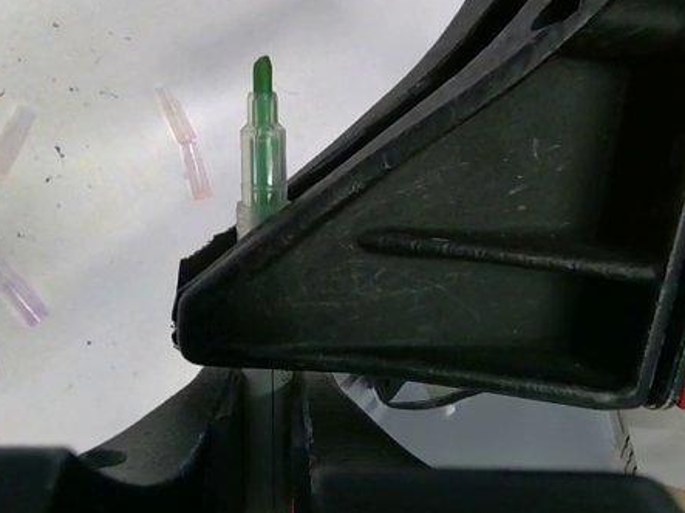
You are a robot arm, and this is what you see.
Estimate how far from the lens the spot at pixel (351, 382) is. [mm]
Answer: 452
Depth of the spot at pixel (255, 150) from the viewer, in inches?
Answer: 4.5
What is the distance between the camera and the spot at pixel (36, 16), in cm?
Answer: 28.9
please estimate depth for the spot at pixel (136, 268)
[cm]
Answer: 32.3
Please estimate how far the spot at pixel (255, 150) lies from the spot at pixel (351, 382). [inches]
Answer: 14.1
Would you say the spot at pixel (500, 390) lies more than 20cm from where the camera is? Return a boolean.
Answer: false
